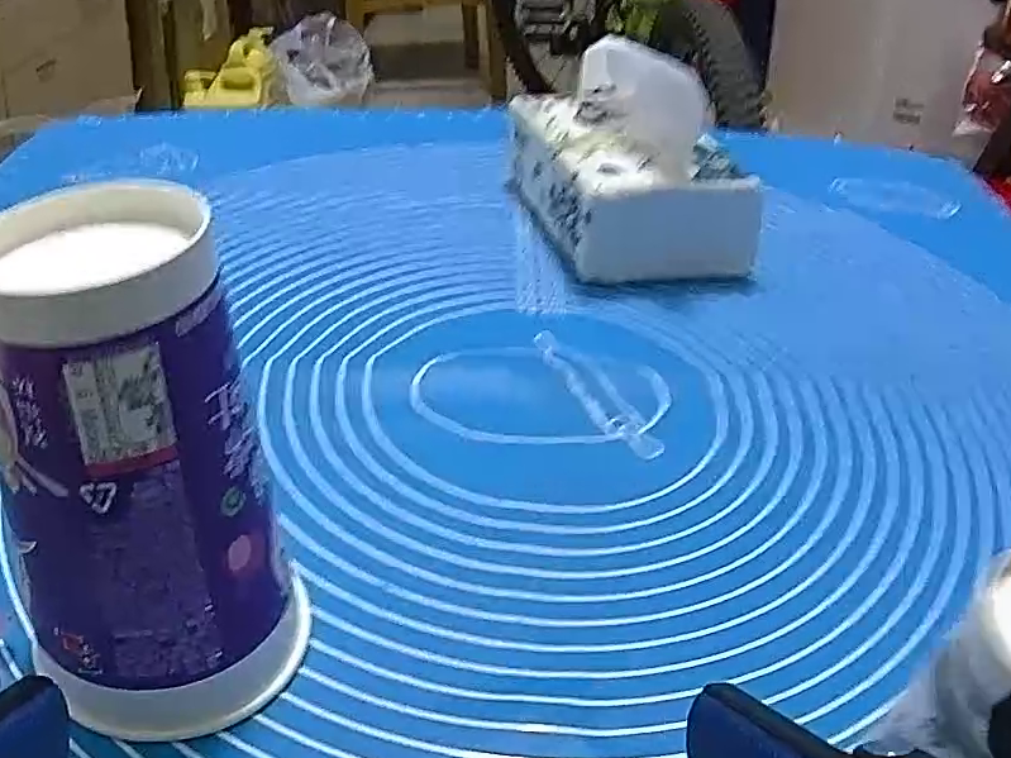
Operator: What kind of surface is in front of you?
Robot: A blue tabletop with pale ring patterns
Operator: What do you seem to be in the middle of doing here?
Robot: I seem to be reaching over a table to handle one of the things on it, though it isn't clear which.
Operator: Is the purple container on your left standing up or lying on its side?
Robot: It is standing upright.
Operator: Hey, how wide's the purple cup @ 130,472, in inches? Leave out the unit.
Robot: 2.3
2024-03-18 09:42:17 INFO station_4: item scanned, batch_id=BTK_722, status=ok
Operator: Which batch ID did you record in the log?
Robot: BTK_722
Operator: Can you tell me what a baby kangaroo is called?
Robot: A joey
